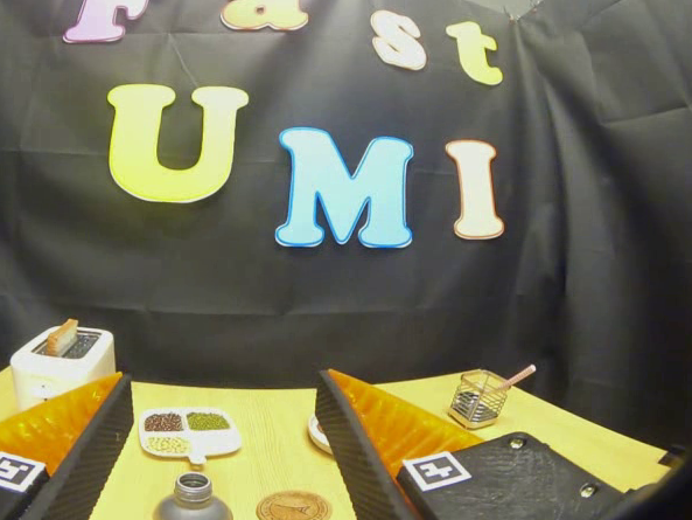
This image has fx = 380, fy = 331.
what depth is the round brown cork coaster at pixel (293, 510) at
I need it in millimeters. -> ~377 mm
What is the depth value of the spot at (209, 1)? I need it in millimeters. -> ~726 mm
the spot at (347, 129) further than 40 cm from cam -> Yes
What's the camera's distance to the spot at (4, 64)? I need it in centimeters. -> ~53.3 cm
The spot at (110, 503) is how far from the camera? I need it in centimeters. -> ~31.7 cm
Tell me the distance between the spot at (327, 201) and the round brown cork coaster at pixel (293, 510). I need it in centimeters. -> ~68.2 cm
